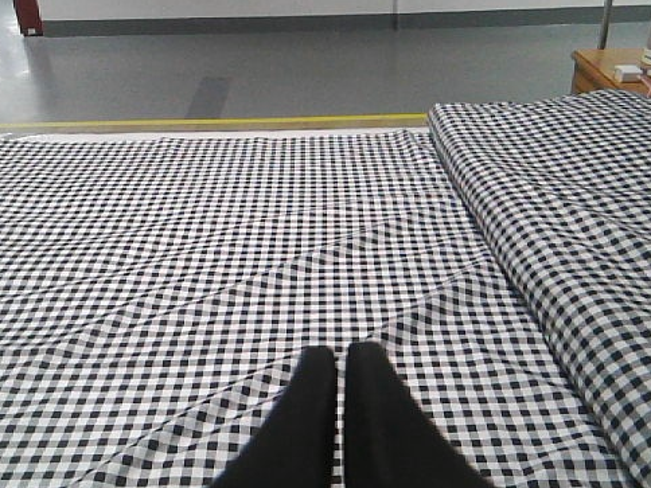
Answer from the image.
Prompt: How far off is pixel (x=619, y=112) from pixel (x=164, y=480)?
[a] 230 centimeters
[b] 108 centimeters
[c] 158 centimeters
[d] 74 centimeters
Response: b

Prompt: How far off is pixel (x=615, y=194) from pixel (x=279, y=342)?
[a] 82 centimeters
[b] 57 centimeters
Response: b

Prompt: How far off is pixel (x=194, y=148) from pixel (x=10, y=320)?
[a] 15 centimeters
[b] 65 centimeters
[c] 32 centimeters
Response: b

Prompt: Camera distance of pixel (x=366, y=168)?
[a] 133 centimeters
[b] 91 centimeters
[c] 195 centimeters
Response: a

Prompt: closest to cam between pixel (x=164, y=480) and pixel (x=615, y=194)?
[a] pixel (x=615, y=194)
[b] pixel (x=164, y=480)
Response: b

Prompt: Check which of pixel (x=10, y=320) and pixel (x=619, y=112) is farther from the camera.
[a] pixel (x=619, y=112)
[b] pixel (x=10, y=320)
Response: a

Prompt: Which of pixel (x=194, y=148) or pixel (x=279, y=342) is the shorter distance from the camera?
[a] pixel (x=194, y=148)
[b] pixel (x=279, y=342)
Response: b

